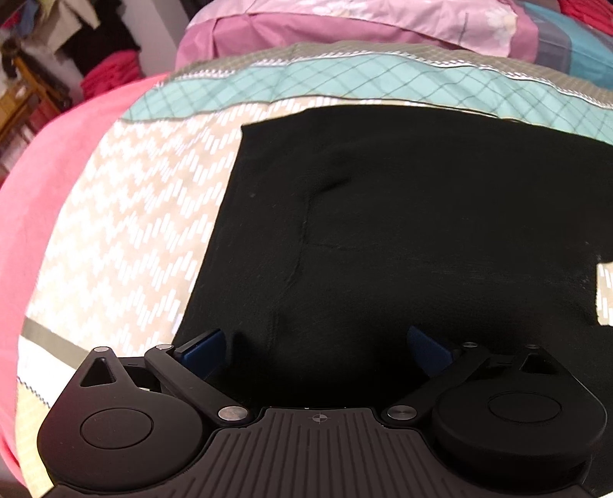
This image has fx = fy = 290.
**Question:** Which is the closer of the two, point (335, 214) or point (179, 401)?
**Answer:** point (179, 401)

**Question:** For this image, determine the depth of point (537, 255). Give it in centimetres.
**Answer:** 15 centimetres

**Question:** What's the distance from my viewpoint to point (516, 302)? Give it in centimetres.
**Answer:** 14 centimetres

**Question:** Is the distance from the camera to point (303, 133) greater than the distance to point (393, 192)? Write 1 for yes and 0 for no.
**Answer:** 1

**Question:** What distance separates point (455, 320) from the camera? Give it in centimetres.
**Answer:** 14 centimetres

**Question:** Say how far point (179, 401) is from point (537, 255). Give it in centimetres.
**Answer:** 21 centimetres

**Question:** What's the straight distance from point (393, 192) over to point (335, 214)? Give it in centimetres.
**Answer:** 4 centimetres

